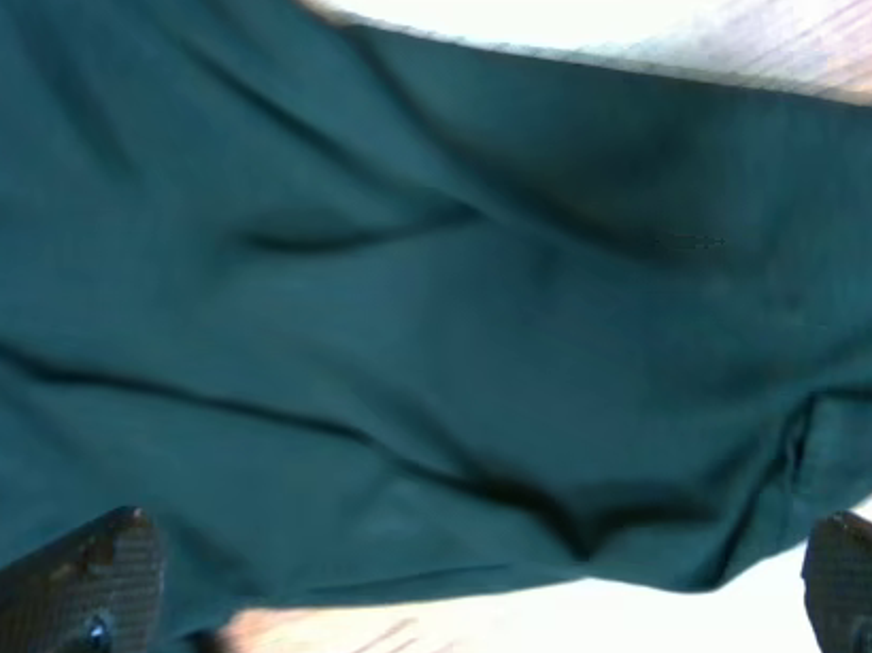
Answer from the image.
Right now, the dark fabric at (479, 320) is 20.5 cm from the gripper tips.
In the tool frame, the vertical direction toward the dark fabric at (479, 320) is down.
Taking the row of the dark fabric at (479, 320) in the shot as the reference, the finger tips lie below it.
